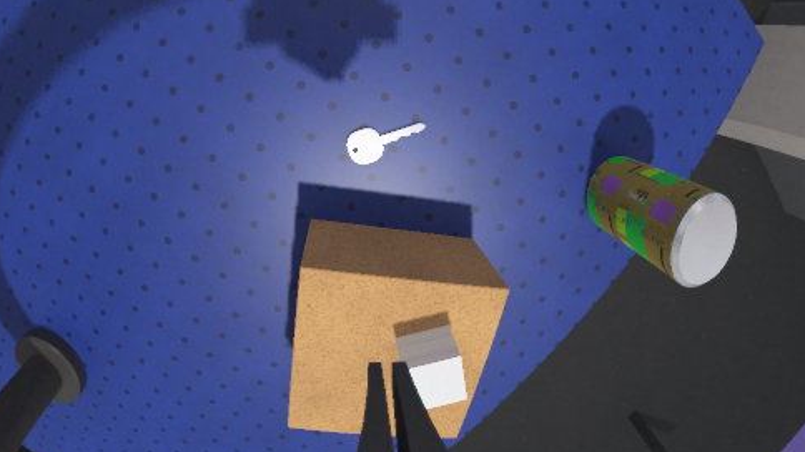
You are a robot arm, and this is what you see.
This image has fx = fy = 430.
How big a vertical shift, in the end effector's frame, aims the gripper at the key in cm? Up: 2.5cm.
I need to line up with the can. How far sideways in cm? Right: 18.9cm.
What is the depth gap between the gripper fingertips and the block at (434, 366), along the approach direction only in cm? 9.1cm.
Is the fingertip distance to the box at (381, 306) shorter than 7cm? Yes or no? No.
